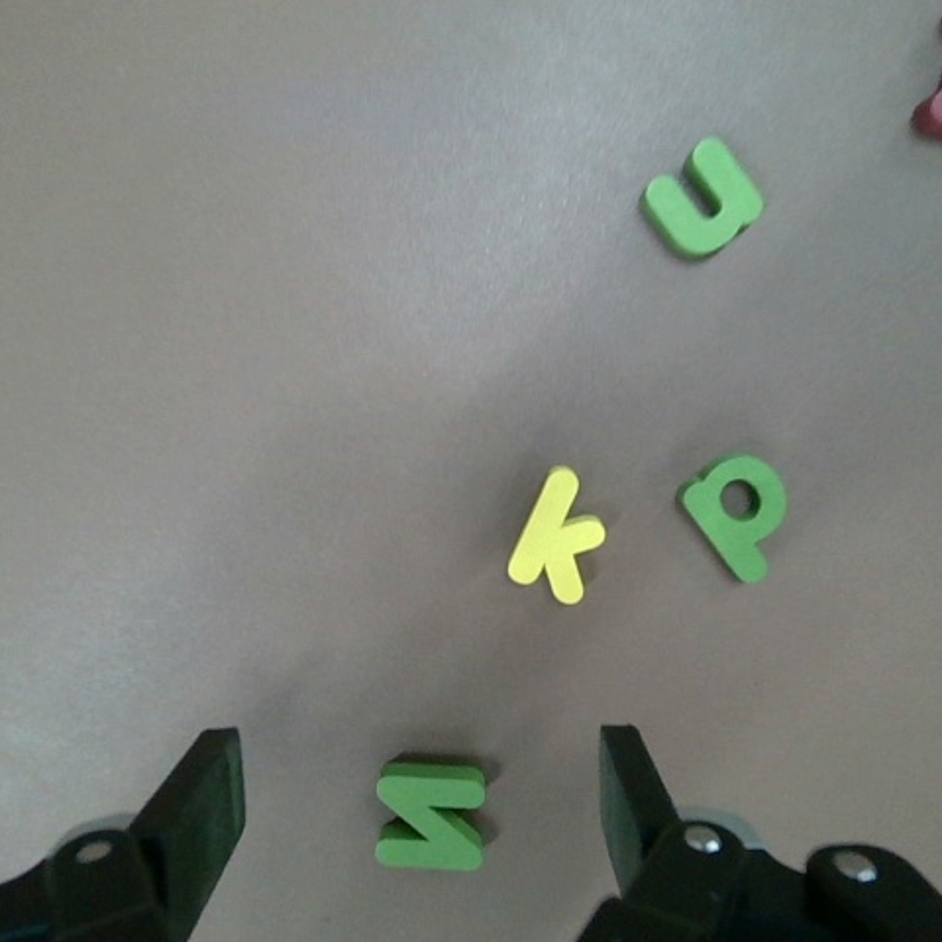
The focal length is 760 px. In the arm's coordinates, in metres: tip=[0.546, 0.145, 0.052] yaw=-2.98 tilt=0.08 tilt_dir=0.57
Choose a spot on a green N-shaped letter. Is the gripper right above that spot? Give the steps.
Green N-shaped letter: pixel (430, 838)
Where the gripper would land: (446, 651)
Gap right in the image ~ -0.006 m
Gap up in the image ~ -0.055 m
Image right, in the arm's axes = (cos(yaw), sin(yaw)) = (cos(-2.98), sin(-2.98)) = (-0.987, -0.161)
Image up, in the arm's axes = (-sin(yaw), cos(yaw)) = (0.161, -0.987)
Move = gap right * image right + gap up * image up = -0.006 * (-0.987, -0.161) + (-0.055) * (0.161, -0.987) = (-0.003, 0.055) m
New position = tip + move = (0.546, 0.145) + (-0.003, 0.055) = (0.543, 0.200) m
Distance to move = sqrt((-0.003)**2 + 0.055**2) = 0.055 m
Lined up (within 0.02 m)? 0.055 >= 0.02, so no
